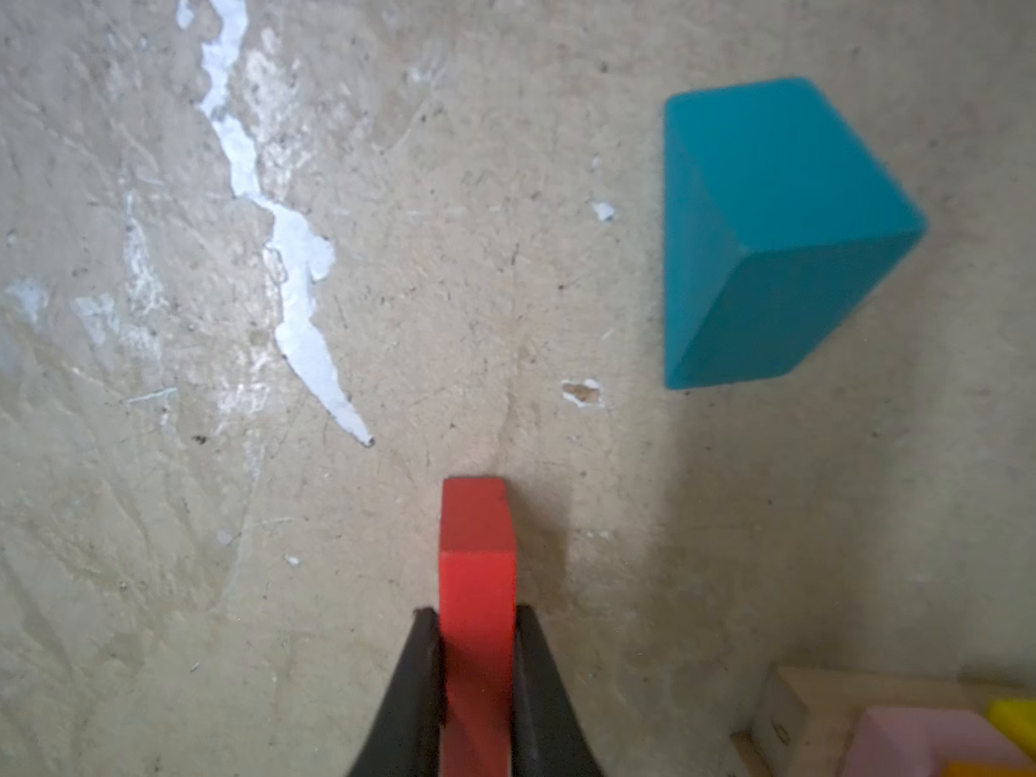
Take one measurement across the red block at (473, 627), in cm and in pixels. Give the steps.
Real size ≈ 1.4 cm
Endpoints: (440, 627), (513, 627)
Apparent size = 513 − 440 = 73 px
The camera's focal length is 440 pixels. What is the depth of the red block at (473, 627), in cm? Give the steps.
Distance = focal length × real size ÷ apparent size = 440 × 1.4 ÷ 73 = 8.4 cm
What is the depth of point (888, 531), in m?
0.112
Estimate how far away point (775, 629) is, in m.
0.119
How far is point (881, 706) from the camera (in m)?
0.105
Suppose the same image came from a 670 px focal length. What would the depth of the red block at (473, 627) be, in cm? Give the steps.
Distance = focal length × real size ÷ apparent size = 670 × 1.4 ÷ 73 = 12.8 cm
